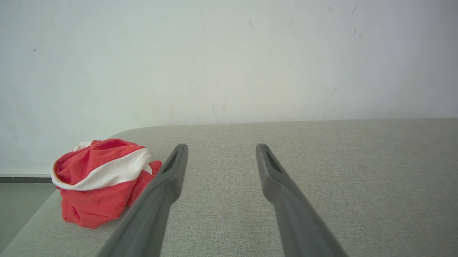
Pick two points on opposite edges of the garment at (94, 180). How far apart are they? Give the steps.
True size: about 13.0 cm
Endpoints: (62, 213), (133, 143)
Size in the image = sqrt((133 - 62)^2 + (213 - 143)^2) = 100 px
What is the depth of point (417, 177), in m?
0.25
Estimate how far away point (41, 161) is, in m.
0.69
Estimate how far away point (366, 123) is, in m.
0.39
